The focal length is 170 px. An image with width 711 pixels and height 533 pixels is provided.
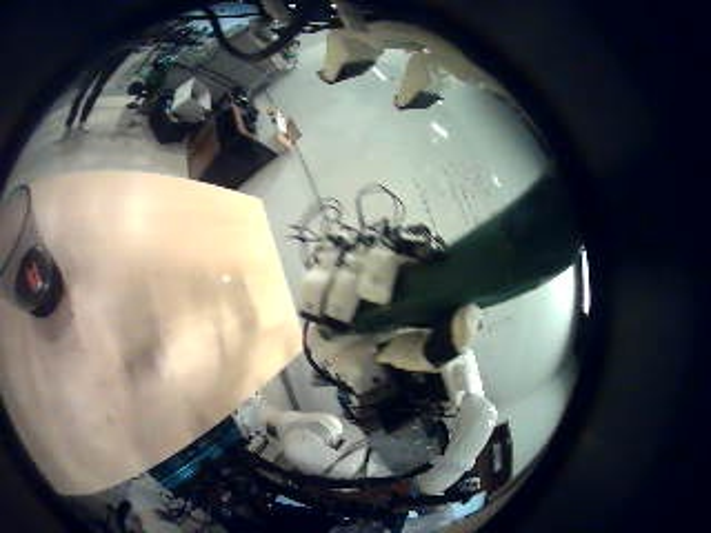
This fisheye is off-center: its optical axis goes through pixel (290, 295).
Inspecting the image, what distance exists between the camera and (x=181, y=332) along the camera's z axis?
363 millimetres

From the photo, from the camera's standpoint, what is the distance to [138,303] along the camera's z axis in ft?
0.96

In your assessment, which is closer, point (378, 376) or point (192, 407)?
point (378, 376)

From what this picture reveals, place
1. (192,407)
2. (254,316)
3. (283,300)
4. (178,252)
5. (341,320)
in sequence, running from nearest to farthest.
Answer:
(341,320) < (192,407) < (178,252) < (254,316) < (283,300)

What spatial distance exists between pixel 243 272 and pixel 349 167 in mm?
976

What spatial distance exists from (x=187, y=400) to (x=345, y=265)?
1.500 ft

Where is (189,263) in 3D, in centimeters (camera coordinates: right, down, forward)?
(-28.2, -9.1, 42.0)

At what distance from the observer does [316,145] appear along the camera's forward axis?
0.94 m

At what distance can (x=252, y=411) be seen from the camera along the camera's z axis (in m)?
0.46

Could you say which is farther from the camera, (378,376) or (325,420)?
(325,420)

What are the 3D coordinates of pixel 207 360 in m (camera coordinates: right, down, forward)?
(-0.222, 0.177, 0.401)

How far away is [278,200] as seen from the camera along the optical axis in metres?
1.21

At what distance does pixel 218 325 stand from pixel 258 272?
271mm

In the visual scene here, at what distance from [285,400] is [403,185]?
2045 mm

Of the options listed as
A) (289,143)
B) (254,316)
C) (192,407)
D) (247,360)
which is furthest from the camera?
(289,143)

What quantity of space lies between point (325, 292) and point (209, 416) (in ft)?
1.54

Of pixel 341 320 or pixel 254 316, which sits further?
pixel 254 316

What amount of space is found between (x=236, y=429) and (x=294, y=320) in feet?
1.64

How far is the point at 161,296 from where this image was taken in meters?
0.34

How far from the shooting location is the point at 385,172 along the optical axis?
768 mm

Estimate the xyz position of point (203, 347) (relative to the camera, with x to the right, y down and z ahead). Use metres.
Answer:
(-0.232, 0.139, 0.401)

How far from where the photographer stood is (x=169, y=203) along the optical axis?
38.4 centimetres

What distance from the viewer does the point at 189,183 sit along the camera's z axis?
445 mm
